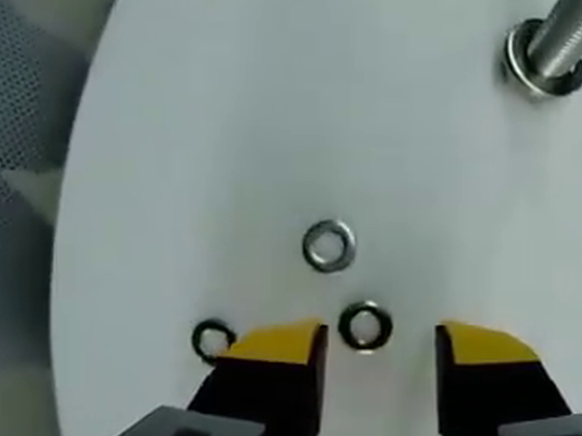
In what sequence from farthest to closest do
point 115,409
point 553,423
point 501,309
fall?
point 115,409, point 501,309, point 553,423

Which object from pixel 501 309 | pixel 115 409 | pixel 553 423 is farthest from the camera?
pixel 115 409

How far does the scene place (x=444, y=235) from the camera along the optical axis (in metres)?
0.134

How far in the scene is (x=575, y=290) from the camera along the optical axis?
0.395 ft

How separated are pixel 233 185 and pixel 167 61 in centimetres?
6.9

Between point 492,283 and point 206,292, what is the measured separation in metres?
0.107

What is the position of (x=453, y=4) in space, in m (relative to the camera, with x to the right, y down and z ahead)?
(0.069, -0.093, 0.142)

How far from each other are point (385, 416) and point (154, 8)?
0.210m

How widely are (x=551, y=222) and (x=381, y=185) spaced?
0.068 metres

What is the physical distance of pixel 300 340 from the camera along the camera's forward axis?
0.096m

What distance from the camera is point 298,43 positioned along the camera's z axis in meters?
0.153

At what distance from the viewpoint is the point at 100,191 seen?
164 mm

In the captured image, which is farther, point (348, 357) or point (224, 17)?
point (224, 17)

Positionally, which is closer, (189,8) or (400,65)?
(400,65)

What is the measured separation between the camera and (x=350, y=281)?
0.454ft

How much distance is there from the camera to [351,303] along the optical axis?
13.7 centimetres

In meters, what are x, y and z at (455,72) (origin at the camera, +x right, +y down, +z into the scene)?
(0.065, -0.057, 0.139)

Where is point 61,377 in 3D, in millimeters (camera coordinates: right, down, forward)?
(-115, 82, 159)

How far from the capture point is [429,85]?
141 mm

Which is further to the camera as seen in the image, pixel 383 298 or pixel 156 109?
pixel 156 109

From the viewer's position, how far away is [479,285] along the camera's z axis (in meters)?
0.129

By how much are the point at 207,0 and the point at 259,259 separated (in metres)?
0.123

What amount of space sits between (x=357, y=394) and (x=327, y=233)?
0.200 feet
